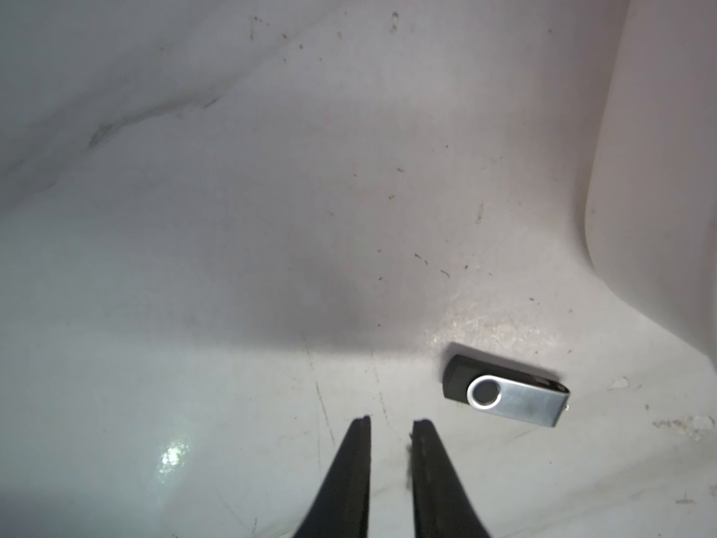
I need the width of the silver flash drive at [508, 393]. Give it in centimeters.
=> I'd put it at 1.9 cm.
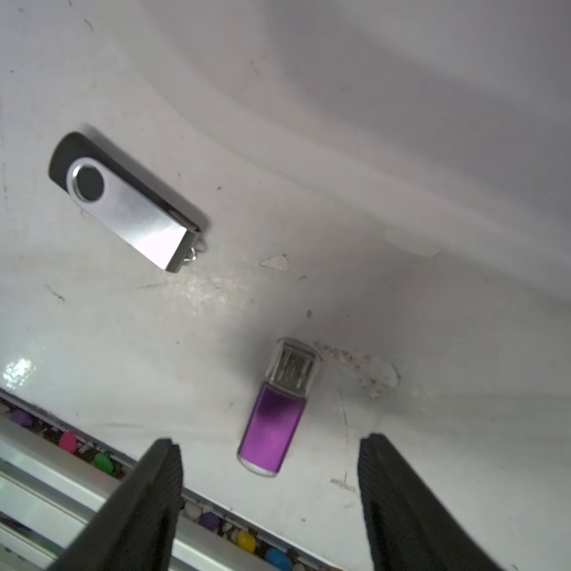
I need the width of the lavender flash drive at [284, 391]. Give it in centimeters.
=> I'd put it at 1.7 cm.
